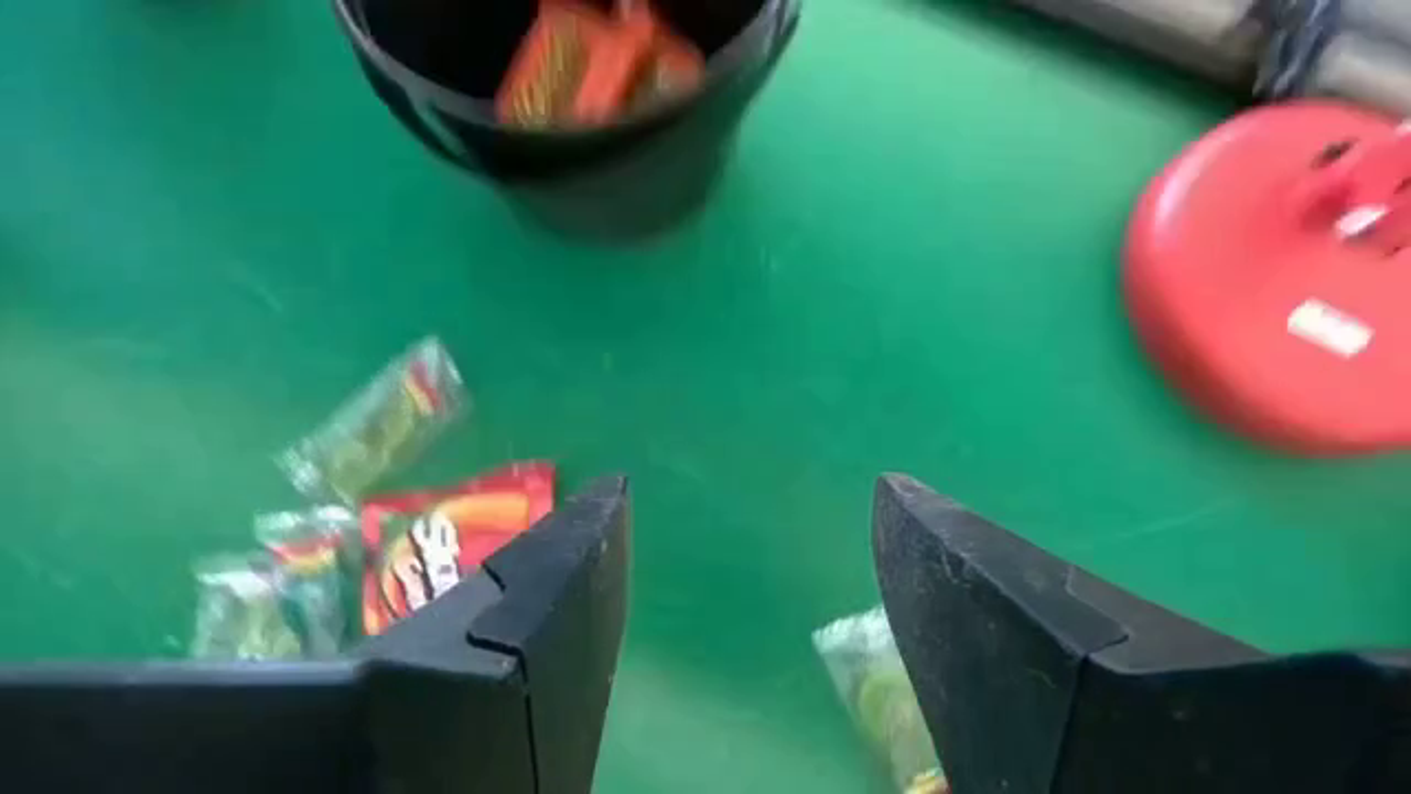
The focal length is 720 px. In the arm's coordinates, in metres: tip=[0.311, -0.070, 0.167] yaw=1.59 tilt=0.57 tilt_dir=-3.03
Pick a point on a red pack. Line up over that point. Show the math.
Red pack: at (433, 530)
Where the gripper would land: (759, 533)
Error right in the image ≈ -0.125 m
Error up in the image ≈ 0.000 m
Image right, in the arm's axes = (cos(yaw), sin(yaw)) = (cos(1.59), sin(1.59)) = (-0.019, 1.000)
Image up, in the arm's axes = (-sin(yaw), cos(yaw)) = (-1.000, -0.019)
Move = error right * image right + error up * image up = -0.125 * (-0.019, 1.000) + 0.000 * (-1.000, -0.019) = (0.002, -0.125) m
Goal = tip + move = (0.311, -0.070) + (0.002, -0.125) = (0.313, -0.195) m
Distance to move = sqrt(0.002^2 + (-0.125)^2) = 0.125 m
Lined up to begin with (within 0.02 m)? 0.125 >= 0.02, so no
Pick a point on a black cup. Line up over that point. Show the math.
Black cup: at (609, 179)
Where the gripper would land: (759, 533)
Error right in the image ≈ -0.048 m
Error up in the image ≈ 0.110 m
Image right, in the arm's axes = (cos(yaw), sin(yaw)) = (cos(1.59), sin(1.59)) = (-0.019, 1.000)
Image up, in the arm's axes = (-sin(yaw), cos(yaw)) = (-1.000, -0.019)
Move = error right * image right + error up * image up = -0.048 * (-0.019, 1.000) + 0.110 * (-1.000, -0.019) = (-0.109, -0.050) m
Goal = tip + move = (0.311, -0.070) + (-0.109, -0.050) = (0.202, -0.120) m
Distance to move = sqrt((-0.109)^2 + (-0.050)^2) = 0.120 m
Lined up to begin with (within 0.02 m)? 0.120 >= 0.02, so no
